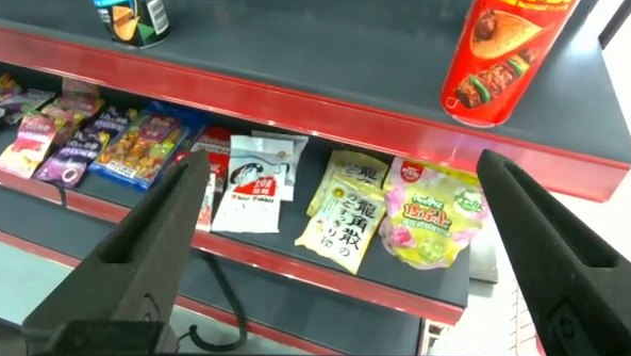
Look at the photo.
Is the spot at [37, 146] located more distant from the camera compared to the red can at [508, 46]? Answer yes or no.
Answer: yes
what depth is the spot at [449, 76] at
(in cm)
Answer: approx. 30.5 centimeters
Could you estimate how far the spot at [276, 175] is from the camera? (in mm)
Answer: approx. 741 millimeters
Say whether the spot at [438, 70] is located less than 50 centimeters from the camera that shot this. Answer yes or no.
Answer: yes
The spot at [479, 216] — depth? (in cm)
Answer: approx. 55.5 centimeters
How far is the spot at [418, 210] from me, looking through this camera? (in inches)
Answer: approx. 23.6 inches
